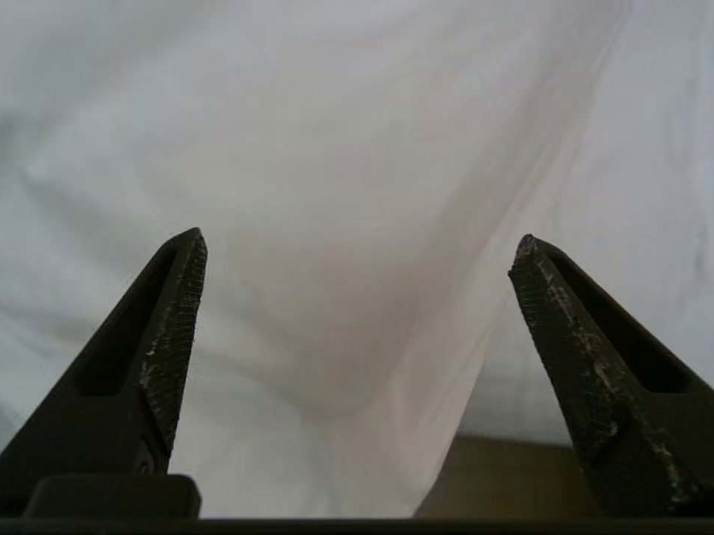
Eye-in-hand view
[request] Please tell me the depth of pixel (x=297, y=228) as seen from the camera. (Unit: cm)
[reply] 24.1
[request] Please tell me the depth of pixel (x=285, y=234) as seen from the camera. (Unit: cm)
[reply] 24.0
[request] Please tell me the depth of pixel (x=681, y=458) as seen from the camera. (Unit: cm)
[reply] 6.9
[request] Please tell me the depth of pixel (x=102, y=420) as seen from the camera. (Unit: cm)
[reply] 6.7
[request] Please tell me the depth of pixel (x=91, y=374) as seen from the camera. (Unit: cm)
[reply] 7.8
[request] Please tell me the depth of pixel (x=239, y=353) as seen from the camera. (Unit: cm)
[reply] 23.3
